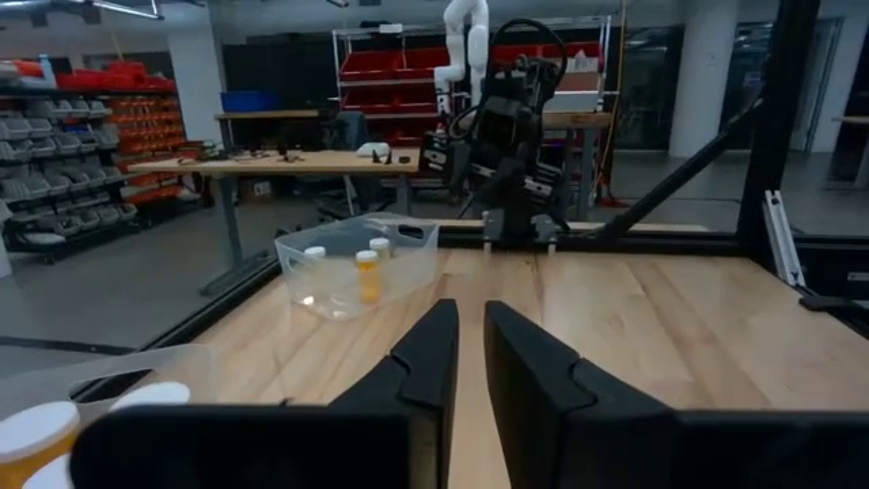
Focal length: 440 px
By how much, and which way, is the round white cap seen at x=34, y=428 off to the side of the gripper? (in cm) Best guess: 24.5 cm to the left.
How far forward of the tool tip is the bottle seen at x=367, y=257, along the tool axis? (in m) 0.414 m forward.
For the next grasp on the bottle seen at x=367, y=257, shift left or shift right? Left.
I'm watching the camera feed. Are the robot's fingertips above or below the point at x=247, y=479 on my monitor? In the image, the robot's fingertips are above the point at x=247, y=479.
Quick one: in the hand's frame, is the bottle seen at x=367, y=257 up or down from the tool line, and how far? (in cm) Move 14.1 cm down.
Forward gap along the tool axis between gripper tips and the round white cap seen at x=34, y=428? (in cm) I'd say 10.5 cm.
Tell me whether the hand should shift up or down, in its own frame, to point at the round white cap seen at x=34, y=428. The gripper should go down.
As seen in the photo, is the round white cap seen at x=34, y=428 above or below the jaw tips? In the photo, the round white cap seen at x=34, y=428 is below the jaw tips.
